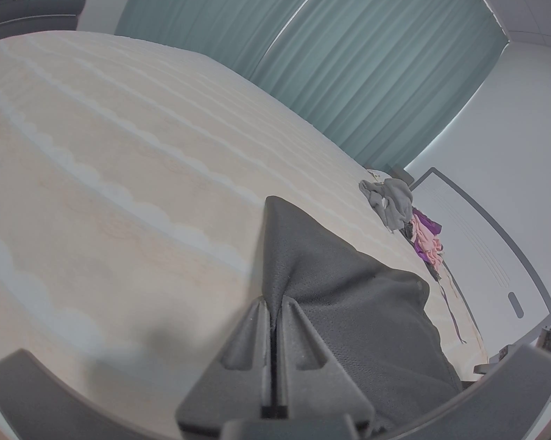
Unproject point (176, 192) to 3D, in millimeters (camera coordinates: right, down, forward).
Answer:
(-76, -21, 128)

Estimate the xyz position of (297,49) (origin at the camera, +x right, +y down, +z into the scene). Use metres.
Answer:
(0.176, -1.317, 1.052)

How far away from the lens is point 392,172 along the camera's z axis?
1598 millimetres

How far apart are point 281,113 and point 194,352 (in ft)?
2.610

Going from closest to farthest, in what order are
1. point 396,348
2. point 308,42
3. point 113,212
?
point 113,212, point 396,348, point 308,42

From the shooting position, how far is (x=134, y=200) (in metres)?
0.101

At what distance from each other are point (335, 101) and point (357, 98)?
0.190 m

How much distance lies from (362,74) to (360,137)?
0.563 meters

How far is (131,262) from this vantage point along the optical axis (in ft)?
0.263

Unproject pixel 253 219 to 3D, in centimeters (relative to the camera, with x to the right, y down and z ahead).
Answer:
(-2.0, -0.1, 16.2)

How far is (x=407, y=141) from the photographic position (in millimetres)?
1423

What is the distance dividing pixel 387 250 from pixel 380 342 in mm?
262

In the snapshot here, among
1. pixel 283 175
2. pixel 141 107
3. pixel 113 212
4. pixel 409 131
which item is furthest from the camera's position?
pixel 409 131

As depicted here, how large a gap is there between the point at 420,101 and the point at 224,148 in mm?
1935

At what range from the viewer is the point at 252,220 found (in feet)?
0.529

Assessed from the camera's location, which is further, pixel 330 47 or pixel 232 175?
pixel 330 47

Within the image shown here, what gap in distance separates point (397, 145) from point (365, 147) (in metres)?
0.341

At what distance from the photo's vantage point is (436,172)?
1.197 metres

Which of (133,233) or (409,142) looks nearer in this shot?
(133,233)

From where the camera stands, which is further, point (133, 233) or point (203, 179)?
point (203, 179)

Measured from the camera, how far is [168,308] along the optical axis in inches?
3.12

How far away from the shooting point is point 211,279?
0.105 metres

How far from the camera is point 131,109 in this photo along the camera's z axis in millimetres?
145
